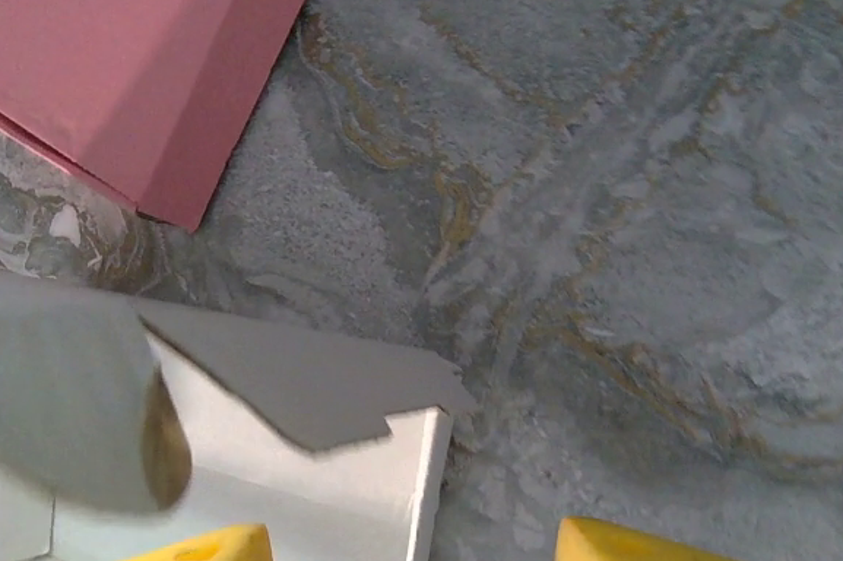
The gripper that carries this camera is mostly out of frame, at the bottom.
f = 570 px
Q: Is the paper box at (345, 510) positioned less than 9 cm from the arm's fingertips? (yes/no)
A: No.
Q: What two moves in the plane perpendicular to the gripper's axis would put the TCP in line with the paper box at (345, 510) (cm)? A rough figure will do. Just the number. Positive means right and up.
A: (-3, -9)
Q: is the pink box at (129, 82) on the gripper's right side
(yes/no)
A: No.
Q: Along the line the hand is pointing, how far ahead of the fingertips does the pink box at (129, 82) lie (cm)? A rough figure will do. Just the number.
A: 18
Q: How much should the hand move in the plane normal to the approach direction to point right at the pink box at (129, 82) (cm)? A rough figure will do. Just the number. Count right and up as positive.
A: (-11, 7)
